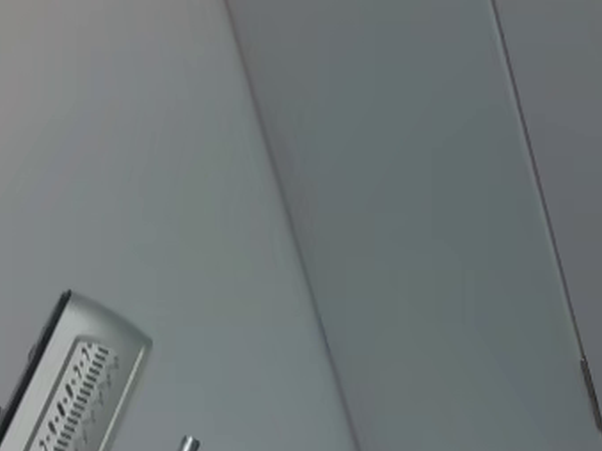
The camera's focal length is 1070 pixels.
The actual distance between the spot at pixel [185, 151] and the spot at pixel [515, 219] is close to 15.0 inches.
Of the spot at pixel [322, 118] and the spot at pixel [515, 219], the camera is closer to the spot at pixel [515, 219].
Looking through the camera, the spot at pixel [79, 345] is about 18.5 inches away.
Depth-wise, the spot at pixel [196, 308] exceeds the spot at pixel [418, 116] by 9.1 inches.
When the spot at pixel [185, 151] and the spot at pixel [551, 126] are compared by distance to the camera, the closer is the spot at pixel [551, 126].
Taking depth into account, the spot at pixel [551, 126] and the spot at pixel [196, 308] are 17.4 inches apart.
